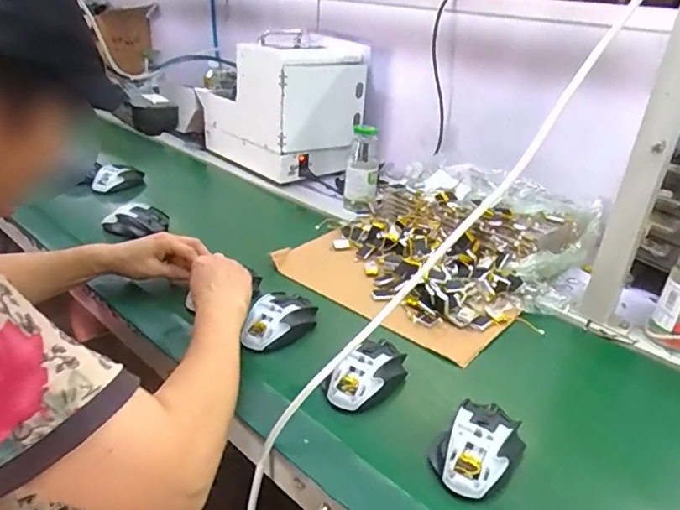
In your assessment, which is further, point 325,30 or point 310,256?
point 325,30

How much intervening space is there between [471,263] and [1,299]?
0.614m

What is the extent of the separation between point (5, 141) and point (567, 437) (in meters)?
0.723

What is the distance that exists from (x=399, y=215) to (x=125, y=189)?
586 mm

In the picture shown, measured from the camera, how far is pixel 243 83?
1.116 metres

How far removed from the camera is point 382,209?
97.8cm

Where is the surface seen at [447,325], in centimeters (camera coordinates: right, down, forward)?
(14.4, 9.5, 71.3)

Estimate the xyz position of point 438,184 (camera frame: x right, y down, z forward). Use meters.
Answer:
(0.183, -0.132, 0.988)

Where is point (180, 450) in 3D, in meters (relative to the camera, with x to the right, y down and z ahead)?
(-0.125, 0.153, 0.416)

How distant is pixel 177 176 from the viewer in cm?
127.6

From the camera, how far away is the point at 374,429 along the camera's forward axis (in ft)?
1.930

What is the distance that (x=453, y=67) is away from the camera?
3.446 ft

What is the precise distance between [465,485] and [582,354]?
33.9cm

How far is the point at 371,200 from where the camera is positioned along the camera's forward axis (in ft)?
3.382

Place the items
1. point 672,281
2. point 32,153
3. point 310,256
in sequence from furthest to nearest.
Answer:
point 310,256 > point 672,281 > point 32,153

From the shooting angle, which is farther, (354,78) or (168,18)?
(168,18)

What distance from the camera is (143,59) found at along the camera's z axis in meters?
1.619

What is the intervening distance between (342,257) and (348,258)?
0.037 ft

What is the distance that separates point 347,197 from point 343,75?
263mm

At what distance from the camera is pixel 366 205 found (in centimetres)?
103.2

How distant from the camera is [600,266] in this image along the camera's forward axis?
27.95 inches

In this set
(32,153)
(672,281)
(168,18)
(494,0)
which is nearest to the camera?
(32,153)

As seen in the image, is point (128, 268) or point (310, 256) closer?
point (128, 268)
